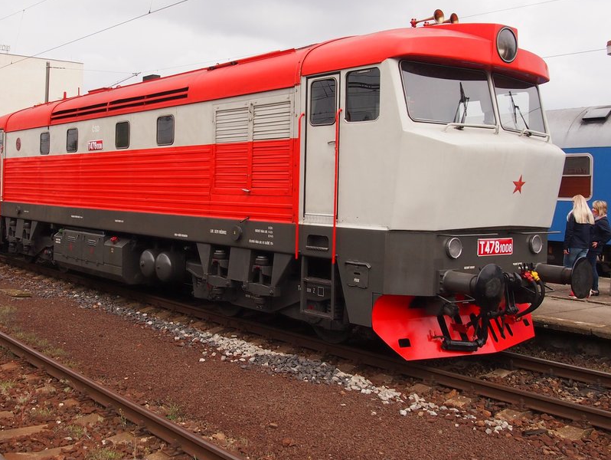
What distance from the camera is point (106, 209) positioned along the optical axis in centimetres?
1139

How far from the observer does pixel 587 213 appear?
1133cm

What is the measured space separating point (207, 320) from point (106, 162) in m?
3.57

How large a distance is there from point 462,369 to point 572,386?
1.16 meters

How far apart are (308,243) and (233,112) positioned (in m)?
2.24

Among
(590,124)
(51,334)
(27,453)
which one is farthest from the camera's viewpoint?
(590,124)

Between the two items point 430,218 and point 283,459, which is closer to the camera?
point 283,459

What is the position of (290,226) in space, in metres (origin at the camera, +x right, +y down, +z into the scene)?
(-0.19, -0.05, 7.95)

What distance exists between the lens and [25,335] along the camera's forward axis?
9.10 meters

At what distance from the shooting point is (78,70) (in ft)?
190

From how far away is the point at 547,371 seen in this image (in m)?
7.85

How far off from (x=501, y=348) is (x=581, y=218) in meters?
4.31

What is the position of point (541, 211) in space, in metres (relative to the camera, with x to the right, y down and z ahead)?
(2.87, -0.24, 8.28)

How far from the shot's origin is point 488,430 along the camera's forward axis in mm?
6294

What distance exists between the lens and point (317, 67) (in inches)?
299

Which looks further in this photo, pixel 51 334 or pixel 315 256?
pixel 51 334

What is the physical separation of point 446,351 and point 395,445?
1.90 metres

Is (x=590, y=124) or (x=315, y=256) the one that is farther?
(x=590, y=124)

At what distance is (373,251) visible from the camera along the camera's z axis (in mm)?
7035

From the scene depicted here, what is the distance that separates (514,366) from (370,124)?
11.3ft

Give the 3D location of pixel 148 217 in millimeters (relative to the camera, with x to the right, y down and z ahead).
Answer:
(-2512, -202, 10351)

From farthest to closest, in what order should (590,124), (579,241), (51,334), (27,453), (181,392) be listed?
1. (590,124)
2. (579,241)
3. (51,334)
4. (181,392)
5. (27,453)

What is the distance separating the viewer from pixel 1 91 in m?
54.8
